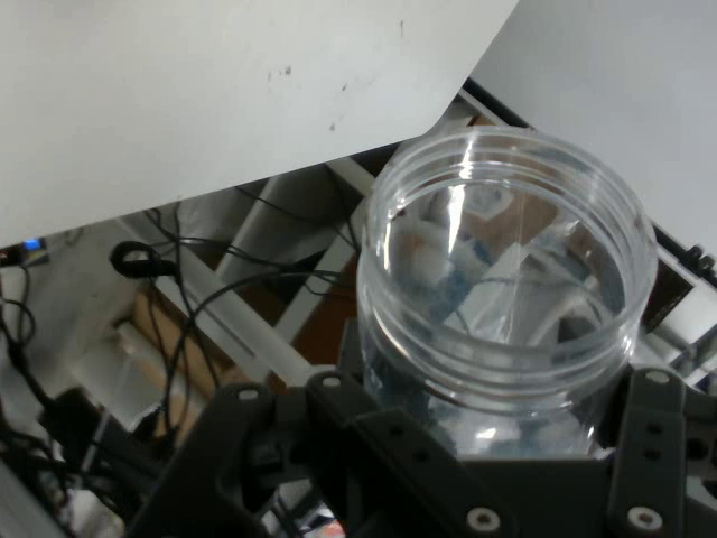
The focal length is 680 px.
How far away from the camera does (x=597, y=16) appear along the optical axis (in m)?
0.98

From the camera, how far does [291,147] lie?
562 mm

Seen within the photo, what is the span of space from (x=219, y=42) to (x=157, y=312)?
4.680 feet

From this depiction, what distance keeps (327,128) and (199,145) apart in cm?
16.6

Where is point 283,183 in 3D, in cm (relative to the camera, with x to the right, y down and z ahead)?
(-15.7, -17.6, 140.7)

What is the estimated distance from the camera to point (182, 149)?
43.7 centimetres

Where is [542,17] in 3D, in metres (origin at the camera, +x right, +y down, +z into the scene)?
(0.273, -0.374, 1.019)

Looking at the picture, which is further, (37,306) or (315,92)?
(37,306)

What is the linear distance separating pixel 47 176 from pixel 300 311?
3.531 feet

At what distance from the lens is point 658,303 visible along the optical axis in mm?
1637

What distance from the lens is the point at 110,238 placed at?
140.6cm

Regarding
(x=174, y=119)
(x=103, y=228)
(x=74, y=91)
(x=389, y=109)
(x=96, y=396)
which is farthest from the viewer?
(x=96, y=396)

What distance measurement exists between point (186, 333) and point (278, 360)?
0.18 m

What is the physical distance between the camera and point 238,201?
1640mm

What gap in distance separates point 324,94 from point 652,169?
2.191 feet

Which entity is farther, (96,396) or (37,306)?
(96,396)

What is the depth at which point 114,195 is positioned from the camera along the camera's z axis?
0.42m

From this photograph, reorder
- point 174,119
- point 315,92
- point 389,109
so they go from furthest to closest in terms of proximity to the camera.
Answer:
point 389,109 → point 315,92 → point 174,119

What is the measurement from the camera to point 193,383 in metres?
1.78

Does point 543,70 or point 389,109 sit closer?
point 389,109

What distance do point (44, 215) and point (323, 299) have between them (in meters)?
1.03

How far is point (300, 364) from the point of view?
34.09 inches

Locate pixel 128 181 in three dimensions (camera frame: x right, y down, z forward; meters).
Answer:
(-0.141, -0.053, 0.415)
